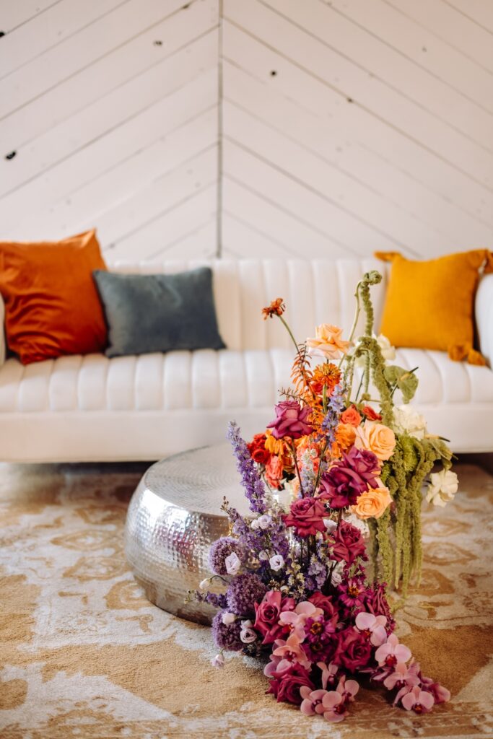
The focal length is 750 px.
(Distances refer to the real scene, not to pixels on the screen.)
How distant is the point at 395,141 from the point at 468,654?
268 centimetres

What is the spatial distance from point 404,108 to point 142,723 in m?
3.12

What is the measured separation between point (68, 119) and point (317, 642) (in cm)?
290

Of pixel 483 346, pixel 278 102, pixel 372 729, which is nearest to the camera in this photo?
pixel 372 729

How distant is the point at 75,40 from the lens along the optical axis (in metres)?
3.52

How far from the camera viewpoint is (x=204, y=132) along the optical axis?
3.67 metres

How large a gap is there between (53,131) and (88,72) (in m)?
0.32

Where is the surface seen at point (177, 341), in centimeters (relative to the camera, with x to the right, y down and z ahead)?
(-28, -11, 304)

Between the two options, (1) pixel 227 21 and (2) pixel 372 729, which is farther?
(1) pixel 227 21

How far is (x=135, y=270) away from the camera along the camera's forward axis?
10.8 feet

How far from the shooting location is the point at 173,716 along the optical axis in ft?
4.87

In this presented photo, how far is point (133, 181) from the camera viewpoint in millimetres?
3693

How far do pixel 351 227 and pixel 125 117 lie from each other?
124 cm

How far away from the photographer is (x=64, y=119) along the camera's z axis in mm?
3592

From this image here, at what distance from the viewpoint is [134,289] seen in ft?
10.0

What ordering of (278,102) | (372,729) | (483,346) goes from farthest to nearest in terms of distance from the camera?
(278,102) > (483,346) > (372,729)

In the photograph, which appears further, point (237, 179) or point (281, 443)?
point (237, 179)

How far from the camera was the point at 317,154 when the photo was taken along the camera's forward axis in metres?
3.71

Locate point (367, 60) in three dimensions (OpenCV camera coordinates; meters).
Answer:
(0.58, -1.49, 3.61)

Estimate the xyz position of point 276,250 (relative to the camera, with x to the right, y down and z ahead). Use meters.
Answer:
(0.15, -0.61, 3.83)

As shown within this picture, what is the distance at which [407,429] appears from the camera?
70.4 inches

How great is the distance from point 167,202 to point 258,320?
91cm

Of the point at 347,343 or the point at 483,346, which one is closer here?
the point at 347,343
